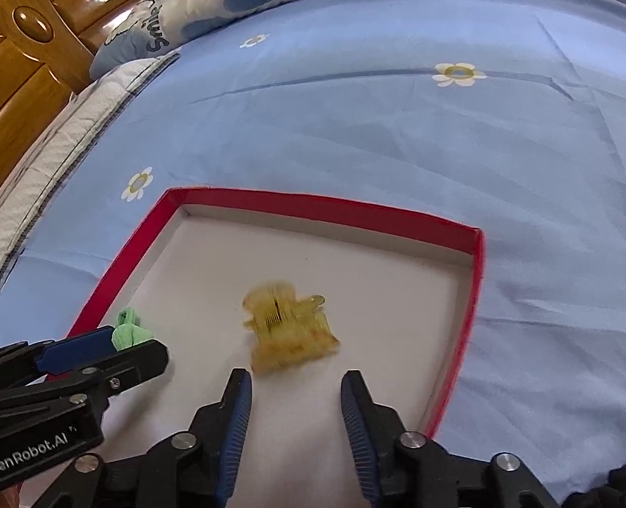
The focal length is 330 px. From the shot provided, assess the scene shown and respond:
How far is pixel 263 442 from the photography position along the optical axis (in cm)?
12.6

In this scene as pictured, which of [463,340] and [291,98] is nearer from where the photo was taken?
[463,340]

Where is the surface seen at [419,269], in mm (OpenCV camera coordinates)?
(50, 7, 151)

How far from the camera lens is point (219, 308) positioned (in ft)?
0.583

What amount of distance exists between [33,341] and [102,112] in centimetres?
46.0

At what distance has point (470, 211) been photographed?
159 millimetres

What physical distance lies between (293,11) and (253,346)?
598 mm

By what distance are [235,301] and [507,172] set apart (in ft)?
0.566

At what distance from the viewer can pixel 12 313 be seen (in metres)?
0.282

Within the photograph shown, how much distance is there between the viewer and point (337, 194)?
0.645 ft

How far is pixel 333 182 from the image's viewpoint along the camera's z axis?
20.3 centimetres

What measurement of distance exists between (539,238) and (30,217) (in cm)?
62.8

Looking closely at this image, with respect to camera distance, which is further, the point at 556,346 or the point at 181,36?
the point at 181,36

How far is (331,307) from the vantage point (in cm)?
15.6

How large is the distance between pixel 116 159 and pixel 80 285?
208 millimetres

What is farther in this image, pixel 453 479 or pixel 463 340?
pixel 463 340

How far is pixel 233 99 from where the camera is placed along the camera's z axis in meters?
0.327

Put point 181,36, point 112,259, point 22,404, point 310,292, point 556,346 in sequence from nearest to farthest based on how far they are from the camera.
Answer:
point 22,404 → point 556,346 → point 310,292 → point 112,259 → point 181,36

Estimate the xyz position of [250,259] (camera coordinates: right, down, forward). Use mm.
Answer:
(-36, 3, 190)

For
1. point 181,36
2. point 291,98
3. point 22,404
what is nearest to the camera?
point 22,404

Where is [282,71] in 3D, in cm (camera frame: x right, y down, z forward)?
(-3.0, -20.6, 32.8)

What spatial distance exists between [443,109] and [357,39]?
0.185 meters

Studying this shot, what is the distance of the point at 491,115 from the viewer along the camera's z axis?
0.192m
